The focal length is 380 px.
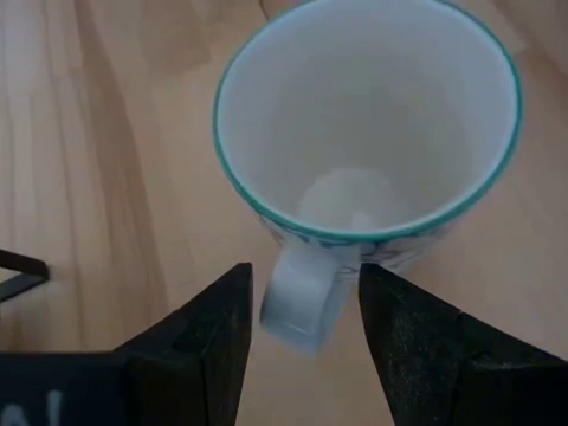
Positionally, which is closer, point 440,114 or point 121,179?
point 440,114

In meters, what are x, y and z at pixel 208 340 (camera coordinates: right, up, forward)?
(-0.013, -0.021, 0.063)

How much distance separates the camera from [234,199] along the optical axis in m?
0.22

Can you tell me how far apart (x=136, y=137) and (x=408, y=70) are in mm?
185

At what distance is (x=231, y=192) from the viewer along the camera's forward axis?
0.737ft

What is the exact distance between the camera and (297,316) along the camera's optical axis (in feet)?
0.35

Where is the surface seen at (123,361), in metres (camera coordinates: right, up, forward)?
(-0.015, -0.014, 0.035)

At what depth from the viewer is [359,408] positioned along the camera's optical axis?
17.1cm

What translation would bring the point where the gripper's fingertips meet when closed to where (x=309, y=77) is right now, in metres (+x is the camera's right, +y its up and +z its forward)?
(0.000, 0.069, 0.028)

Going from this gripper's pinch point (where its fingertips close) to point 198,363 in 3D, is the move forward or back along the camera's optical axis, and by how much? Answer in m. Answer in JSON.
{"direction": "back", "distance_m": 0.053}

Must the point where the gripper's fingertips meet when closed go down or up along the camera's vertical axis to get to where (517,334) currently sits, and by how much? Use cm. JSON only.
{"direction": "down", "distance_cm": 3.5}

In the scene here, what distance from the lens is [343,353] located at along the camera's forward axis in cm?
18.1

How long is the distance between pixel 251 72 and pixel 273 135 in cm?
2.4

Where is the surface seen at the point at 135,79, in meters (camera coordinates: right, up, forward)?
(-0.107, 0.096, 0.273)

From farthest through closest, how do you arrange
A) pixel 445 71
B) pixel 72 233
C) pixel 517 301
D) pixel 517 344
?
pixel 72 233, pixel 517 301, pixel 445 71, pixel 517 344

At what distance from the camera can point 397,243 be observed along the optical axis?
0.322 ft

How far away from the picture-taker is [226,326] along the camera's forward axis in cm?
7.2

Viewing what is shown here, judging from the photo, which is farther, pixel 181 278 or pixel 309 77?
pixel 181 278

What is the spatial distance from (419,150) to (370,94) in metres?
0.03

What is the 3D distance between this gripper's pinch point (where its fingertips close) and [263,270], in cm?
9.7

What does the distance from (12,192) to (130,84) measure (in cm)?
10.8

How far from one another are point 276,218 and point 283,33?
0.07 meters

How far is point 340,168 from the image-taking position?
163 millimetres

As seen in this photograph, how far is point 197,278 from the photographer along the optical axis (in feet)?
0.68

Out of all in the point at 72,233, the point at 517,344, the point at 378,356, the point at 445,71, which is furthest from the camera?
the point at 72,233

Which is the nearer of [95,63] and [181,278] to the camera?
[181,278]

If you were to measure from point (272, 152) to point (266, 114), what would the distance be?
0.044ft
